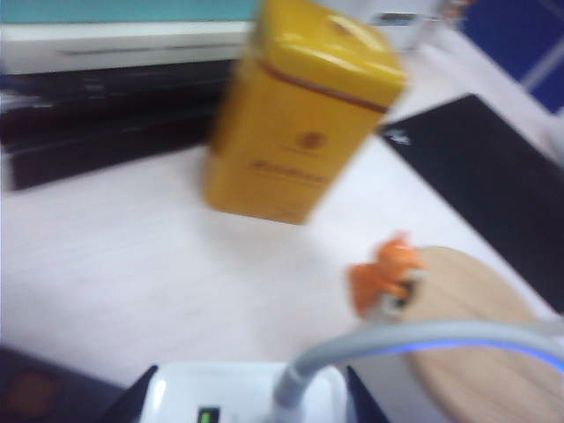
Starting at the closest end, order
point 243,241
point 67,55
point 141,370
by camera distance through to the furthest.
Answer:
point 141,370, point 67,55, point 243,241

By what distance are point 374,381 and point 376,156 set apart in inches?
10.28

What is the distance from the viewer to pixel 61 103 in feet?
0.72

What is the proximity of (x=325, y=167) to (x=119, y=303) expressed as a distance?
0.15m

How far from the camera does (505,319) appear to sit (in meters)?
0.21

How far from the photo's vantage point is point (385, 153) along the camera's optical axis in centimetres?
42.7

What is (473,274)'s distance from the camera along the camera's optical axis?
0.746 ft

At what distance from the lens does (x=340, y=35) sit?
21.6 cm

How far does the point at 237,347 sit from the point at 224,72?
20.0 cm

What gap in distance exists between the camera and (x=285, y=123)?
227 millimetres

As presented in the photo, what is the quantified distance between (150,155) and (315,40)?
14.7 cm

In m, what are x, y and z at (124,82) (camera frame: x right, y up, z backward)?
(-0.102, 0.081, -0.249)

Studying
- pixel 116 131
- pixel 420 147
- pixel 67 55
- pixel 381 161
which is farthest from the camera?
pixel 420 147

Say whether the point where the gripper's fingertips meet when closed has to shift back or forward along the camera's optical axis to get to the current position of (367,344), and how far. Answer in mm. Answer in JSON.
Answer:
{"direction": "back", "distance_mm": 20}

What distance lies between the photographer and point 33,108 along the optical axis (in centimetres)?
21.1

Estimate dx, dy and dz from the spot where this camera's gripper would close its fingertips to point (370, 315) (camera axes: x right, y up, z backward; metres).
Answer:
(0.051, -0.015, -0.112)

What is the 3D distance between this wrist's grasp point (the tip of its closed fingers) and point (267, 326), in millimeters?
154

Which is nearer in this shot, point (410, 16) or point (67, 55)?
point (67, 55)

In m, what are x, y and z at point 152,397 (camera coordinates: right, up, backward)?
(-0.029, -0.040, -0.086)

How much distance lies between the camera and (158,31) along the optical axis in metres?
0.26

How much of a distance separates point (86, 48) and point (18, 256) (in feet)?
0.40

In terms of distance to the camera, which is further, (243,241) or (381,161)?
(381,161)

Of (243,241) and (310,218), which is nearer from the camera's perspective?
(243,241)

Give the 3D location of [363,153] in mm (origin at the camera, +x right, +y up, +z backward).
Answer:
(76, 60, -408)

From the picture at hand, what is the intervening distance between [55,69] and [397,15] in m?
0.44

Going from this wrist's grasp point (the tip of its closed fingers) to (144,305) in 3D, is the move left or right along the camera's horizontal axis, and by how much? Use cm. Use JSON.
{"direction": "left", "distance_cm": 7.0}

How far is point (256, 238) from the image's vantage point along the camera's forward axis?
28.3 centimetres
